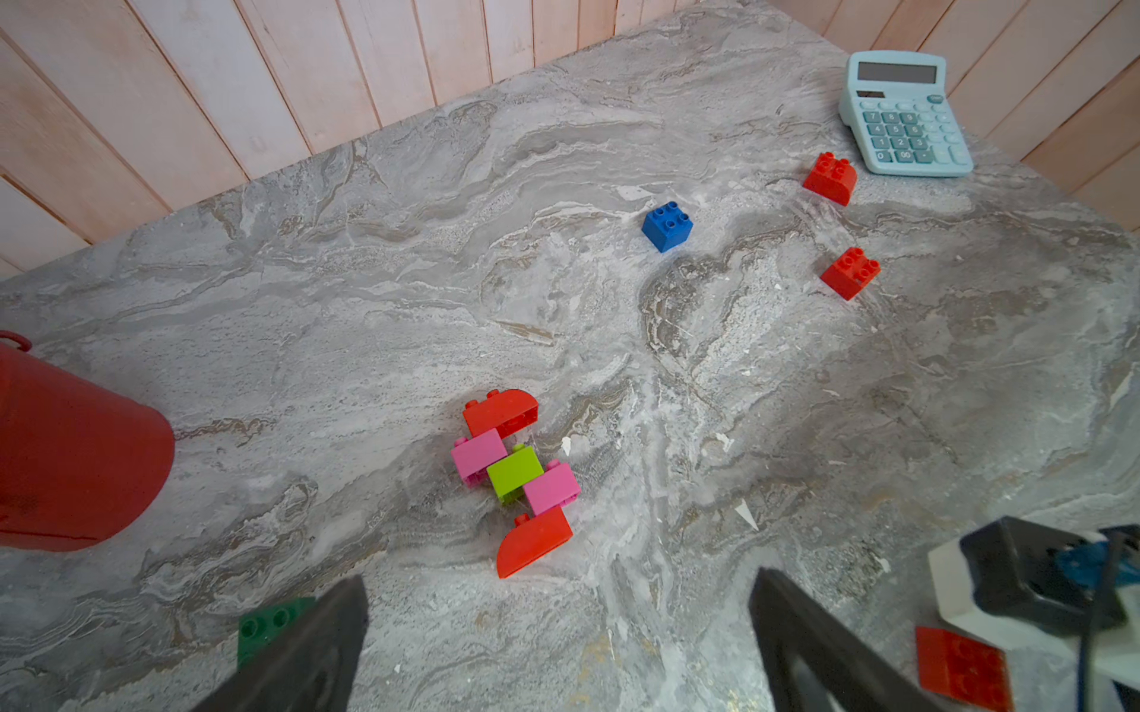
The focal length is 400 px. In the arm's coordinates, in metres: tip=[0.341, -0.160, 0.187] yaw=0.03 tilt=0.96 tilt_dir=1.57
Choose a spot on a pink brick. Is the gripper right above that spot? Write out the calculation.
Pink brick: pixel (552, 490)
Going straight down, the gripper lands at: (549, 593)
Error right in the image ≈ 0.002 m
Error up in the image ≈ 0.051 m
Image right, in the arm's axes = (cos(yaw), sin(yaw)) = (cos(0.03), sin(0.03)) = (1.000, 0.030)
Image up, in the arm's axes = (-sin(yaw), cos(yaw)) = (-0.030, 1.000)
Move = error right × image right + error up × image up = 0.002 × (1.000, 0.030) + 0.051 × (-0.030, 1.000) = (0.000, 0.051) m
Goal = tip + move = (0.341, -0.160) + (0.000, 0.051) = (0.341, -0.109) m
Distance to move = √(0.000² + 0.051²) = 0.051 m
Lined up (within 0.02 m)? 0.051 ≥ 0.02, so no
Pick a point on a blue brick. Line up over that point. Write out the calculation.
Blue brick: pixel (667, 226)
Going straight down, the gripper lands at: (549, 593)
Error right in the image ≈ 0.103 m
Error up in the image ≈ 0.267 m
Image right, in the arm's axes = (cos(yaw), sin(yaw)) = (cos(0.03), sin(0.03)) = (1.000, 0.030)
Image up, in the arm's axes = (-sin(yaw), cos(yaw)) = (-0.030, 1.000)
Move = error right × image right + error up × image up = 0.103 × (1.000, 0.030) + 0.267 × (-0.030, 1.000) = (0.095, 0.270) m
Goal = tip + move = (0.341, -0.160) + (0.095, 0.270) = (0.436, 0.110) m
Distance to move = √(0.095² + 0.270²) = 0.286 m
Already lined up (within 0.02 m)? 0.286 ≥ 0.02, so no
